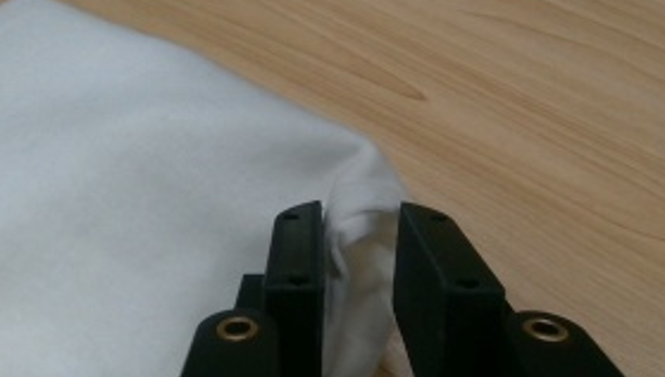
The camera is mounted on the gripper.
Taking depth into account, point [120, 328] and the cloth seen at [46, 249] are 2.8 centimeters apart.
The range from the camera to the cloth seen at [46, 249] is 11.0 centimeters.
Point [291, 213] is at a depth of 9.2 centimeters.
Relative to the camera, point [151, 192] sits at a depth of 11.4 centimeters.
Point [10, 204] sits 11.9 centimeters from the camera.
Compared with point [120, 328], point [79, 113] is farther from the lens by 3.5 centimeters.
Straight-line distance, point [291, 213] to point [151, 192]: 4.0 centimeters.
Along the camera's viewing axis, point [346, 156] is 11.7 centimeters out.
